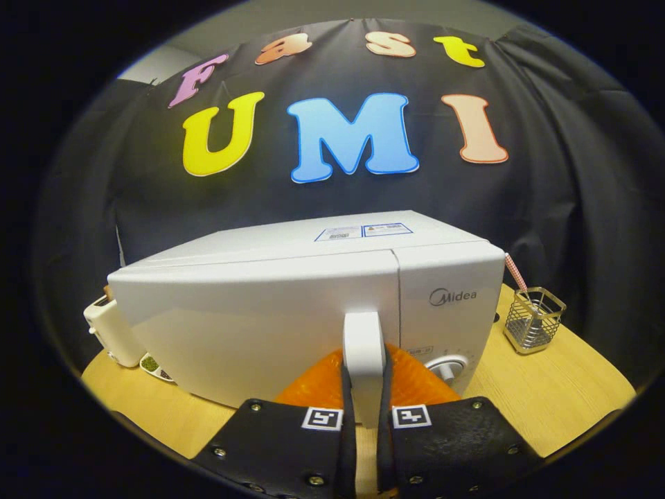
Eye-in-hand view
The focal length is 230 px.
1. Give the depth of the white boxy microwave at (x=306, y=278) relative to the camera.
12.8 cm
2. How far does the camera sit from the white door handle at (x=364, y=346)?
10.8 cm
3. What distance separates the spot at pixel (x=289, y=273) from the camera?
13.0 cm
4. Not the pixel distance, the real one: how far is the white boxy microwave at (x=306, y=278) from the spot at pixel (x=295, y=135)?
56.7 cm
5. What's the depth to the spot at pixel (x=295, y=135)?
54.3 cm
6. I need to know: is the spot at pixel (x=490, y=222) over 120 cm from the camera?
No
